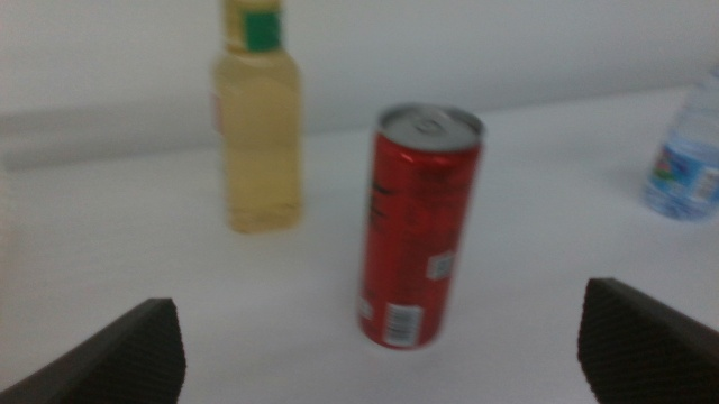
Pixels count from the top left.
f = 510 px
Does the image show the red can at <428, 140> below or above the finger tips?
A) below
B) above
B)
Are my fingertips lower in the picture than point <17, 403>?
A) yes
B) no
B)
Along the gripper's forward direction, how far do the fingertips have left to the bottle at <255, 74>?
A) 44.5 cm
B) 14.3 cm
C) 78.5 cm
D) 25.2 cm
D)
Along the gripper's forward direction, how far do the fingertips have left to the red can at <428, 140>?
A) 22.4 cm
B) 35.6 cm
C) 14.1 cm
C)
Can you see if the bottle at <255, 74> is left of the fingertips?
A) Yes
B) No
A)
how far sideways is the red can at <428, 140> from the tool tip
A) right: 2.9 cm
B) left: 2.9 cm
A)
